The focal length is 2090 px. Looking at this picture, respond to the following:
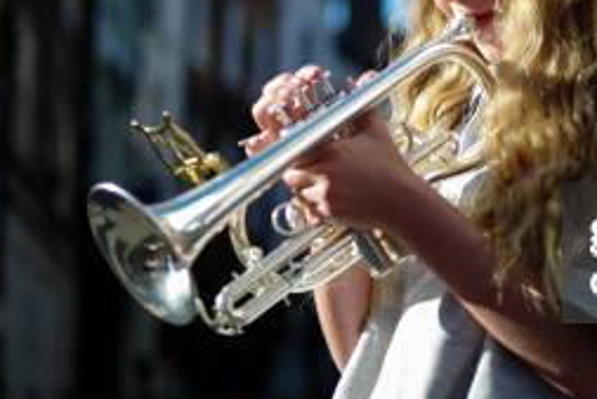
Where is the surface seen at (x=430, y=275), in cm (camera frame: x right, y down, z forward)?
(13, 8, 212)

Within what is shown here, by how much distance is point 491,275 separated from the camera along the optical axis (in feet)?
6.38

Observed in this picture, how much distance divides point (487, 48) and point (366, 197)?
0.34 meters

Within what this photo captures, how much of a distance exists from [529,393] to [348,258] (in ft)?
0.93

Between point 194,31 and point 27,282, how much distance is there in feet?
91.9

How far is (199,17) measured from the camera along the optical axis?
182 ft

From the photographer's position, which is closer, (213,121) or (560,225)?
(560,225)

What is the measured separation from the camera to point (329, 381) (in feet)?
159

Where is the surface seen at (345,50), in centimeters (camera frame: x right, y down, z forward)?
(154, -488, 6851)

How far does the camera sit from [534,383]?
6.58 feet

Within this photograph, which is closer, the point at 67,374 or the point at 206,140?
the point at 67,374

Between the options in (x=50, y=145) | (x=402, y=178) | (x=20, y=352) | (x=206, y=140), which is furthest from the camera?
(x=206, y=140)

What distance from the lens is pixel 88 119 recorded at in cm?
3458

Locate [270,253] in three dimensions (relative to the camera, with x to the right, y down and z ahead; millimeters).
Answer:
(-30, 58, 2231)

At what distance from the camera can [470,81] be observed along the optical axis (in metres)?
2.30

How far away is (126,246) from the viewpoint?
2025 millimetres

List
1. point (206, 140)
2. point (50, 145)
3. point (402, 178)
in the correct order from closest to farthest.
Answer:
point (402, 178) < point (50, 145) < point (206, 140)

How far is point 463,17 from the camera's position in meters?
2.16

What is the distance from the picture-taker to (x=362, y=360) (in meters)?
2.19

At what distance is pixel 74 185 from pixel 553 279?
31991 mm

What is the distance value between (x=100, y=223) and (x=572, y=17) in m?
0.50

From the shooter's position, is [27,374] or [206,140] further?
[206,140]

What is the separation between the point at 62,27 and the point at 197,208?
95.3 ft
